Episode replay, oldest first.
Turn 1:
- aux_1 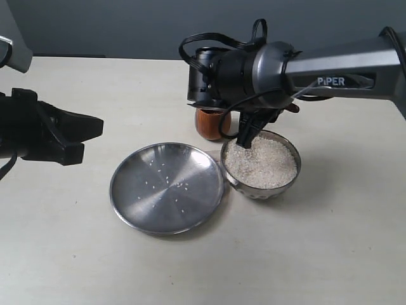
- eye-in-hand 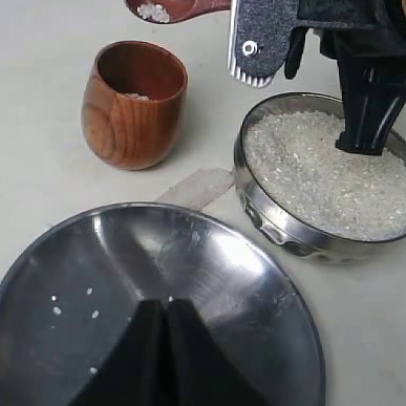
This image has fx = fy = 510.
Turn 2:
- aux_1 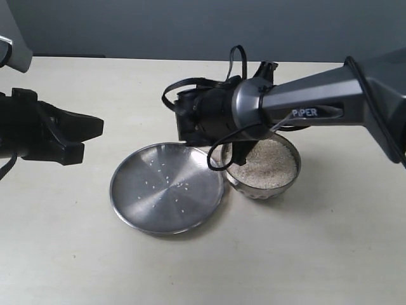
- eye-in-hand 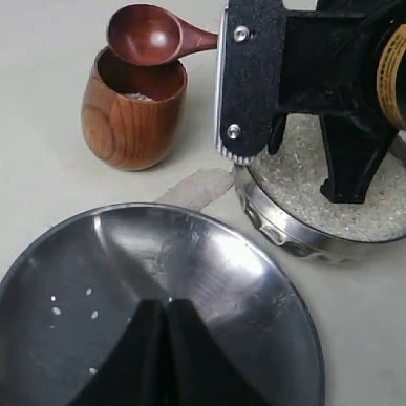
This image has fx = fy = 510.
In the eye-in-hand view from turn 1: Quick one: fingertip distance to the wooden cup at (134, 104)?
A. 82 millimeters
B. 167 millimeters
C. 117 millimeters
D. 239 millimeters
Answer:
D
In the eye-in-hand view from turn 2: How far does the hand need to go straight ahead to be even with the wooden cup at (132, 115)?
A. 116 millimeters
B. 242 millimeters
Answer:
B
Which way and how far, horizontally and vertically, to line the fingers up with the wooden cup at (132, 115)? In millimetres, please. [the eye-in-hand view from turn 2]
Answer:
left: 19 millimeters, up: 5 millimeters
